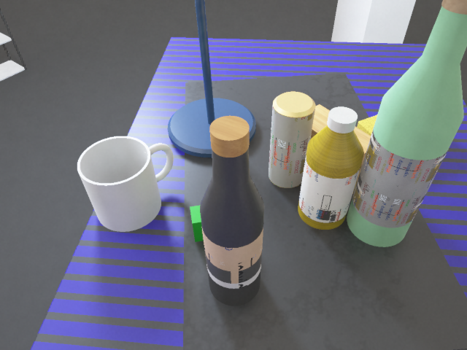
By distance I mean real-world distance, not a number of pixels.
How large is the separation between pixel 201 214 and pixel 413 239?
0.299 metres

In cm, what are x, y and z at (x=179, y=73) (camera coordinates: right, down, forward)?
(-10.9, -20.7, 79.1)

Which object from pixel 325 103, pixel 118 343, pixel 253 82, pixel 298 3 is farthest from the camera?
pixel 298 3

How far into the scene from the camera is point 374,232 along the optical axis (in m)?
0.474

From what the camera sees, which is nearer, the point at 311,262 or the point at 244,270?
the point at 244,270

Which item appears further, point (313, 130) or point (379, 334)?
point (313, 130)

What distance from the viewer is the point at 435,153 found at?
1.239 ft

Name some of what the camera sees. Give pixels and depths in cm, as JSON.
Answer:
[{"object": "bottle", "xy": [232, 216], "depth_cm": 33.2}]

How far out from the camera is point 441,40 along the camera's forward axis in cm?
32.3

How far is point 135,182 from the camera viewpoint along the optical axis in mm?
464

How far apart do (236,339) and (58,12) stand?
2.841m

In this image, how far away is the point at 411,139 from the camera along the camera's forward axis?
1.208 feet

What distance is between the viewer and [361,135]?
1.709 ft

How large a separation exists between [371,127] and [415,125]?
24.5cm

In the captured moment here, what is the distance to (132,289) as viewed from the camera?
0.455 metres

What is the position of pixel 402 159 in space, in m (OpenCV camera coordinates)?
(0.168, -0.016, 0.387)

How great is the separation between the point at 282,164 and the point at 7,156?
4.907 feet

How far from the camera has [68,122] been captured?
1.780m
